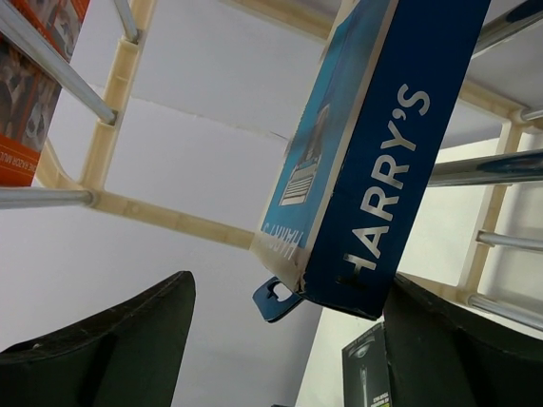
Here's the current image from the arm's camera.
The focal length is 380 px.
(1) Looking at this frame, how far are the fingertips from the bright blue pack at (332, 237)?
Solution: 0.040 m.
